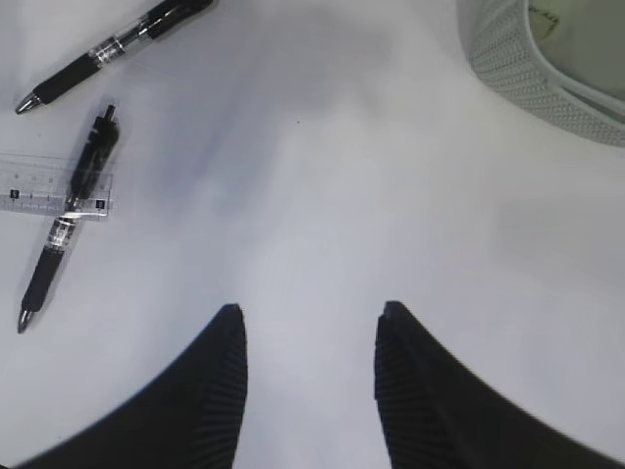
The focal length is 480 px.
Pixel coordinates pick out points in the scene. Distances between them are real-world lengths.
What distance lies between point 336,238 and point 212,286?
86 millimetres

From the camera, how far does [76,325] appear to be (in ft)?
1.003

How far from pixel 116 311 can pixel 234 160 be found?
0.121 m

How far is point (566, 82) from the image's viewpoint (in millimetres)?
235

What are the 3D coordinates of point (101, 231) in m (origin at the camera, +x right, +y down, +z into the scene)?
(-0.131, -0.002, 0.302)

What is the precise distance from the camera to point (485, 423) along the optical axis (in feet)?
0.232

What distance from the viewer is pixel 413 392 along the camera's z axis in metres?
0.088

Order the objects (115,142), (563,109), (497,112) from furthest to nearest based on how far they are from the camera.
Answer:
(497,112) → (115,142) → (563,109)

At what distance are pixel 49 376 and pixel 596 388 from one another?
370mm

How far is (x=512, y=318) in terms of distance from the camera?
13.30 inches

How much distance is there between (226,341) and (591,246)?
0.324m

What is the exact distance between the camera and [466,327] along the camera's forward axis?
1.097 ft

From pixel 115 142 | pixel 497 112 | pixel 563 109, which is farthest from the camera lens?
pixel 497 112

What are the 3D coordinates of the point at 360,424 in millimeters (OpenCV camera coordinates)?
(33, 128, 333)

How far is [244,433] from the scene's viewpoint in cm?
32.5

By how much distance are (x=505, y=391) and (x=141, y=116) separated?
306 mm

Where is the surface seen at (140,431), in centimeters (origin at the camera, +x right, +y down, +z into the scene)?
(-2.4, 2.8, 6.9)

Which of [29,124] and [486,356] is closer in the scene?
[29,124]

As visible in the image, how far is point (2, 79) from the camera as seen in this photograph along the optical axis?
0.288 m

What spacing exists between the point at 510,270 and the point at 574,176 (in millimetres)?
79

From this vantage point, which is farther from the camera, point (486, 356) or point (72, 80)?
point (486, 356)

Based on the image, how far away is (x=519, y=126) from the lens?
1.071 feet
